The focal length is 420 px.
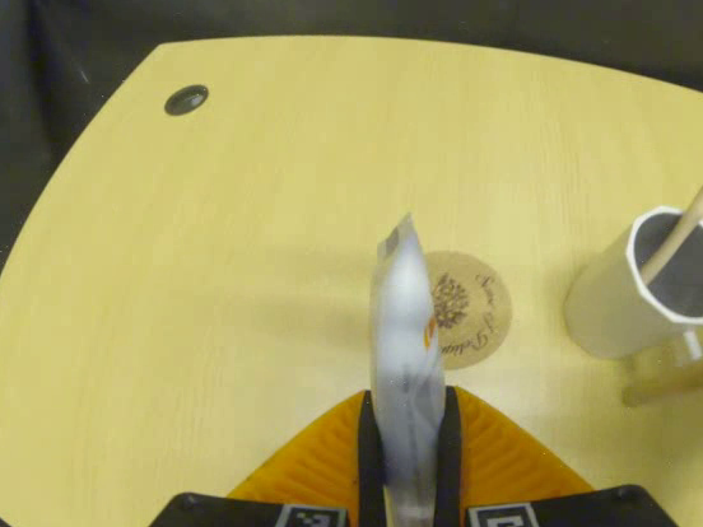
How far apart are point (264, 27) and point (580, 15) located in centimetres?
48.2

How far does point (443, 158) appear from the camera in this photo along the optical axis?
0.349m

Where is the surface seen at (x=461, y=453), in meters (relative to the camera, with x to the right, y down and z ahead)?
(0.030, 0.064, 0.103)

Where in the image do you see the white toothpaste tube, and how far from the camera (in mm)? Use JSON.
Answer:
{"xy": [405, 316], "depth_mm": 133}

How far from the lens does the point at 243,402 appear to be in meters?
0.265

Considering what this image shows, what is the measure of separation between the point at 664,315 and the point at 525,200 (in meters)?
0.184

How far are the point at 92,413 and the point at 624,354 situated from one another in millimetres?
412

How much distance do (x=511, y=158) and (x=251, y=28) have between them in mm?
491

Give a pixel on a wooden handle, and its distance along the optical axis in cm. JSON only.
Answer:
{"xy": [680, 377], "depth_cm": 16.3}

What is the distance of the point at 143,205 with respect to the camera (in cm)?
35.1

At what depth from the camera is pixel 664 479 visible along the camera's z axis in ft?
0.638

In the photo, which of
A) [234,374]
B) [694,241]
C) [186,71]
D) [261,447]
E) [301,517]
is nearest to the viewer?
[301,517]

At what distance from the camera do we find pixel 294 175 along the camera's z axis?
352 millimetres

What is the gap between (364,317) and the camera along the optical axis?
28.8 centimetres

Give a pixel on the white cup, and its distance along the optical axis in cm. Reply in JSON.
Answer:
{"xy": [620, 297], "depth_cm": 19.4}

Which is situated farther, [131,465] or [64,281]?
[64,281]

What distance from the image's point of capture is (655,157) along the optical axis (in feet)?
1.074

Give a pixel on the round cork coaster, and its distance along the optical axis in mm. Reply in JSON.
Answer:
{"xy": [482, 316], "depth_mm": 276}

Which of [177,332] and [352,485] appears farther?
[177,332]

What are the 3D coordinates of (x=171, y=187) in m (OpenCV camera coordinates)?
(-0.177, -0.078, 0.358)

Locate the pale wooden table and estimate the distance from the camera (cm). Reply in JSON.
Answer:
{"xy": [194, 265], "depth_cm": 31.7}

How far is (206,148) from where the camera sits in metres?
0.378
